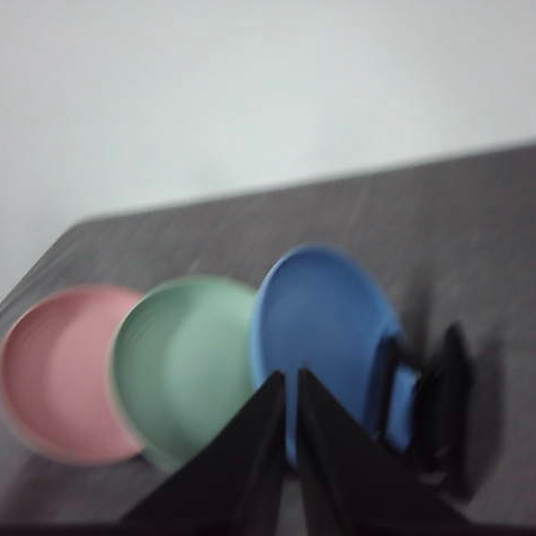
Operator: Which way is the pale green plate seen at (x=180, y=354) from the fingertips, left or right, and how far?
Robot: Left by 10.8 centimeters.
Operator: If you want to line up with the blue plate seen at (x=321, y=318), is it a left or a right move?
Robot: Right.
Operator: After going 40 centimeters forward, am I still short of the pale green plate seen at (x=180, y=354)?
Robot: No.
